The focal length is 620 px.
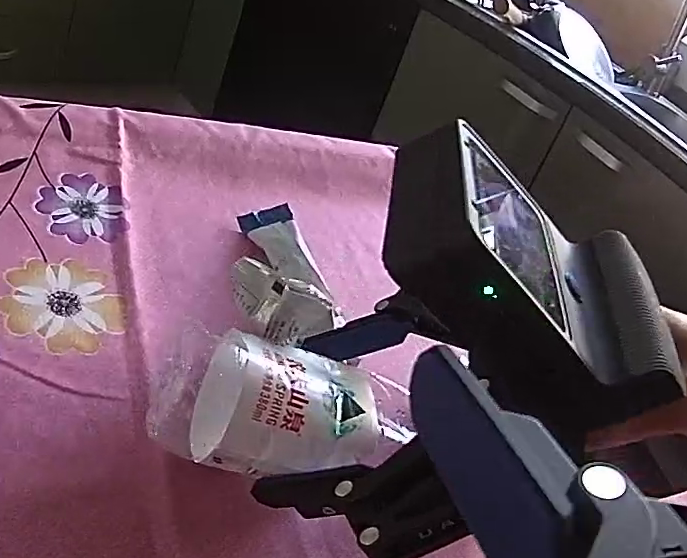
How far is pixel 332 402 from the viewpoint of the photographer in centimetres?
26.3

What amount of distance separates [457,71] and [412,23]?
15.7 centimetres

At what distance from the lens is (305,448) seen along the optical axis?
0.25 m

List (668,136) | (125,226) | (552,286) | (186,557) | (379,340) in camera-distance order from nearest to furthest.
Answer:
(552,286) → (186,557) → (379,340) → (125,226) → (668,136)

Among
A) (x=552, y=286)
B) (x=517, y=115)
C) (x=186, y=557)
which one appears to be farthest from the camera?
(x=517, y=115)

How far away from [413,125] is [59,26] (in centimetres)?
110.9

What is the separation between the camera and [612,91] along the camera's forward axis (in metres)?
1.04

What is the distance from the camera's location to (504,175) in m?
0.23

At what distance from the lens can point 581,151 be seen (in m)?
1.01

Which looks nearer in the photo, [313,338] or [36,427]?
[36,427]

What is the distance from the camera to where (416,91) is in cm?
126.0

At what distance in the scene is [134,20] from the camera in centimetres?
172.4

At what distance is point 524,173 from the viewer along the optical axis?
1.11m

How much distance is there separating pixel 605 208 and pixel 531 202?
87.0 cm

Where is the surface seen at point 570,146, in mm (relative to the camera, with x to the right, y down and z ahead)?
(414, -212, 1028)

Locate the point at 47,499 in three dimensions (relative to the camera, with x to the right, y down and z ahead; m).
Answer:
(-0.120, 0.100, 0.233)

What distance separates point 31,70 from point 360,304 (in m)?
1.64

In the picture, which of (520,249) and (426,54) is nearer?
(520,249)

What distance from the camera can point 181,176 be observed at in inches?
17.46

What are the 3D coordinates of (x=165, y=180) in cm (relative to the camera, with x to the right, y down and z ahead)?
(-13.0, -7.2, 43.4)

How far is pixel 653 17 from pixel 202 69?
4.470ft

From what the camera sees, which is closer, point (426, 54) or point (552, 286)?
point (552, 286)

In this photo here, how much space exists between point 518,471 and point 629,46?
1.52 m
